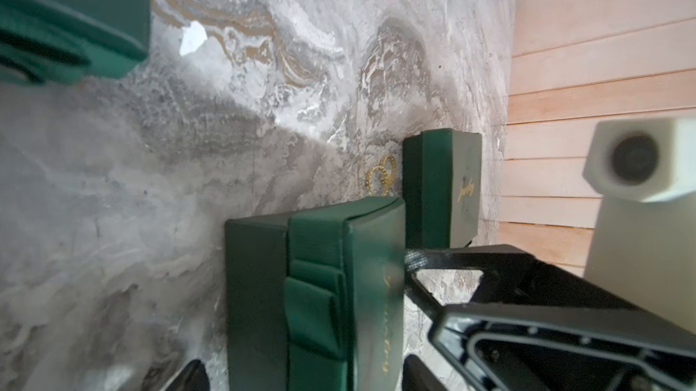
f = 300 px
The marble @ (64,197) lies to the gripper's left.
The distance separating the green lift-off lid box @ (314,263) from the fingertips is 1.4 inches.
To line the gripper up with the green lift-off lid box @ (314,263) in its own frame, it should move 0.1 inches right and 1.4 inches up.
